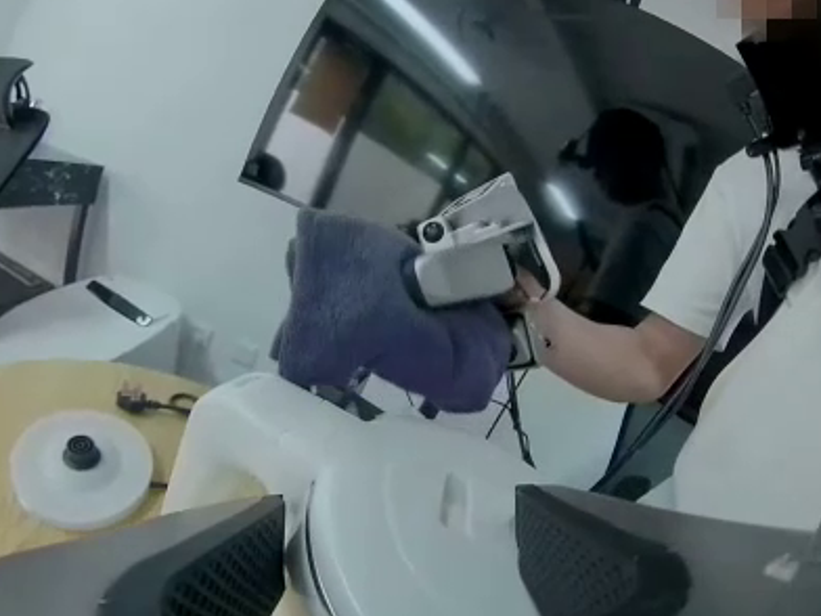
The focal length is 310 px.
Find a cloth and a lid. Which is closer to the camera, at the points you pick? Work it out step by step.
Cloth: at (352, 317), depth ≈ 11.7 cm
Lid: at (413, 547), depth ≈ 8.4 cm
Compare the depths: 8.4 < 11.7
Answer: lid
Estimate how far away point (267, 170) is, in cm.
68.7
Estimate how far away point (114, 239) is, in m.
0.923
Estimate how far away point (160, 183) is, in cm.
87.8
